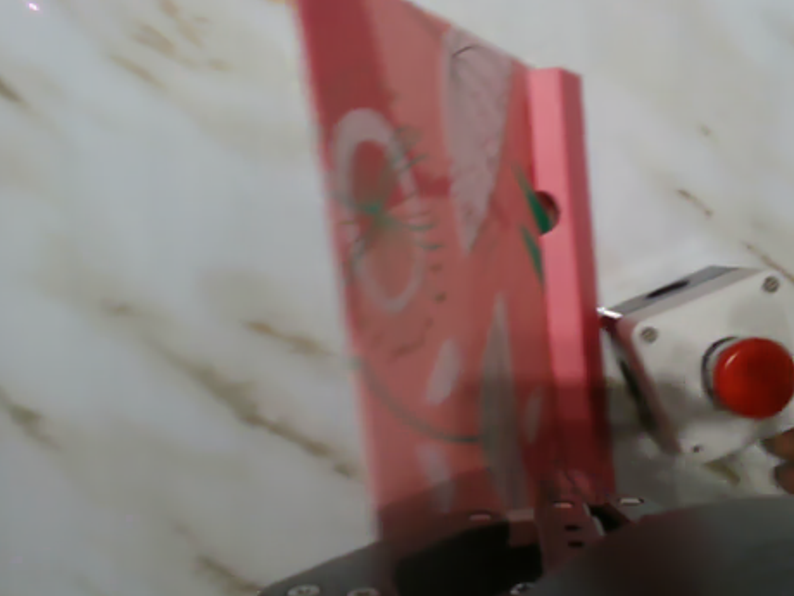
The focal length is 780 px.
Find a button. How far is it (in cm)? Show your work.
Position in the image: (751, 361)
Edge pixels: (752, 339), (752, 417)
Apparent size = 417 - 339 = 78 px
Real size: about 3.3 cm
Depth = focal length * real size / apparent size = 780 * 3.3 / 78 = 33.0 cm
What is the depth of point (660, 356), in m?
0.350
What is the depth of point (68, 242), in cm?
41.1
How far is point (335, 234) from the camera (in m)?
0.209
